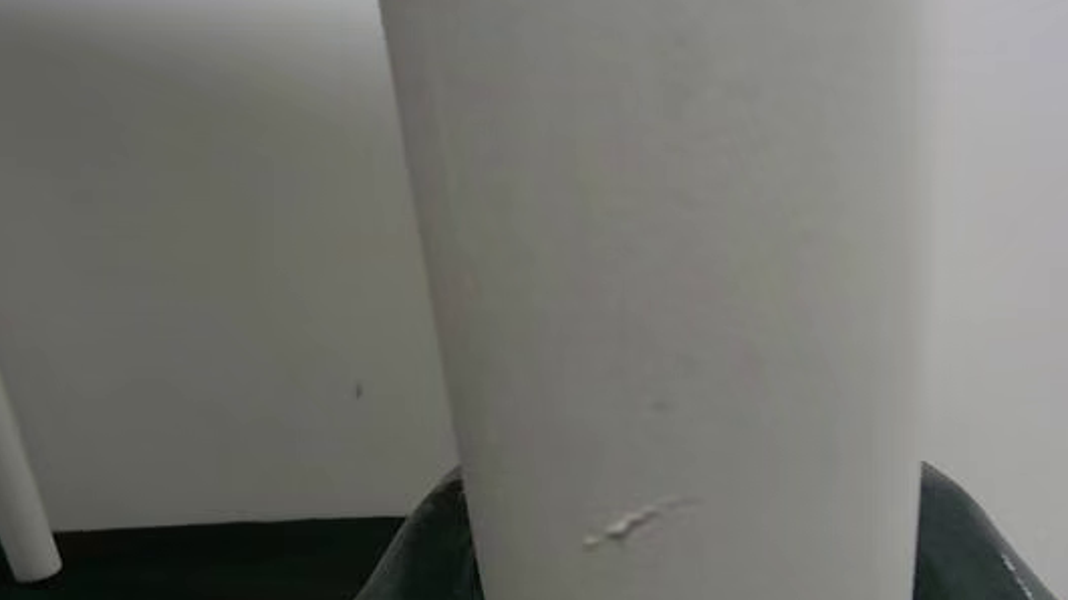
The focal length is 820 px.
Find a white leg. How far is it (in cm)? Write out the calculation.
Pixel: (663, 105)
Endpoints: (452, 396), (913, 396)
Span in pixels = 913 - 452 = 461 px
True span ~ 3.3 cm
Distance from the camera = focal length * true span / span in pixels = 820 * 3.3 / 461 = 5.9 cm
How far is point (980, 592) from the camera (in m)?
0.06
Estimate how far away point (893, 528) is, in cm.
5.9
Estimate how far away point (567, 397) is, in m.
0.06
